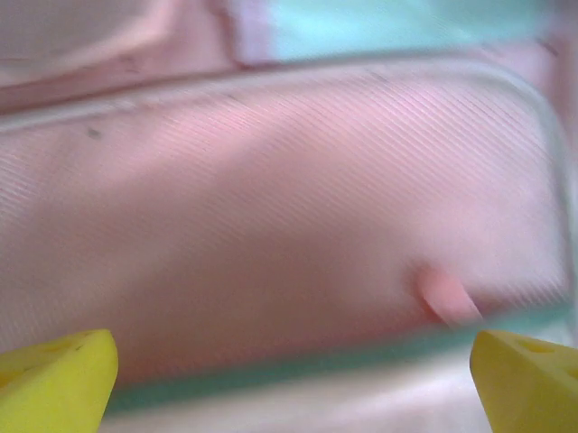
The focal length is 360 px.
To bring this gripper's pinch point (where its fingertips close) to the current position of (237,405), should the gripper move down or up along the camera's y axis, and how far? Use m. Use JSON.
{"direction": "down", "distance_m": 0.026}

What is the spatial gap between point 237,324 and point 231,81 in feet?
0.274

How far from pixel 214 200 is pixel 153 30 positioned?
61 mm

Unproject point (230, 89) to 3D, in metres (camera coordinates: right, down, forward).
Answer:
(-0.020, -0.044, 0.123)

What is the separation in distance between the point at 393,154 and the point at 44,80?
4.75 inches

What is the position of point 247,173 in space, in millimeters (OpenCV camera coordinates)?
(-14, -15, 123)

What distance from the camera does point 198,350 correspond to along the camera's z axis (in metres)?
0.121

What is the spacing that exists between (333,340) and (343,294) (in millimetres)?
16

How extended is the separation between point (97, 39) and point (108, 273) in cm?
7.8

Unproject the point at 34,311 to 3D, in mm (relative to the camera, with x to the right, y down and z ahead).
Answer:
(-83, 31, 117)

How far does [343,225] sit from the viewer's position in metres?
0.125

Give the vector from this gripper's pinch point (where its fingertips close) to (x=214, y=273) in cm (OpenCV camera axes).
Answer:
(-2.6, -1.5, 2.8)

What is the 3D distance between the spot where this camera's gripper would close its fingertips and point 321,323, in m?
0.033

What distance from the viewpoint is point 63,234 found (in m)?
0.117

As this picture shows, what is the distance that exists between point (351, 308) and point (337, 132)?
0.204 feet

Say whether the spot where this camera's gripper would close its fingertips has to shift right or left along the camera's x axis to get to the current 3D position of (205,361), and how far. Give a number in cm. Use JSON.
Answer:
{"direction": "left", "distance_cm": 2.9}

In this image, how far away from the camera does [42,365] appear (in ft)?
0.230

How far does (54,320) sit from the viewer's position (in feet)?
0.384

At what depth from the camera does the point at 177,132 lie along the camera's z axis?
0.397 ft

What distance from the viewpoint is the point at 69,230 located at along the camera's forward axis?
0.117 metres

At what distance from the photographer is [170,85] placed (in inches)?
4.77

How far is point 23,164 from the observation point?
0.380 feet
